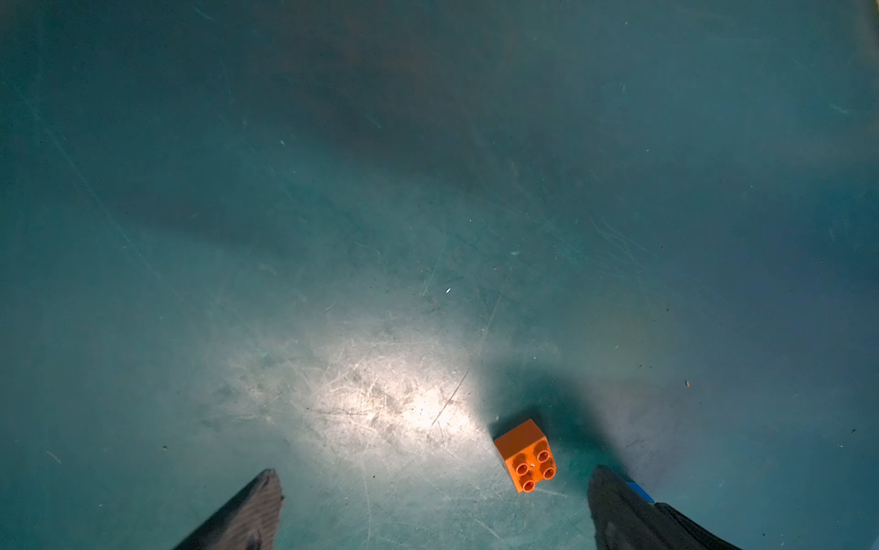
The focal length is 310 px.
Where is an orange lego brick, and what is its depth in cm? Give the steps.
Location: (523, 448)
Edges: (506, 466), (548, 446)
Size in the image = √((548 − 506)² + (466 − 446)²) = 47 px
True size ≈ 3.1 cm
Distance = focal length × true size / size in the image = 310 × 3.1 / 47 = 20.4 cm
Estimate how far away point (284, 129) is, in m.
0.139
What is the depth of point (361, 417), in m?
0.189
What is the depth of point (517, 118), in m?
0.162
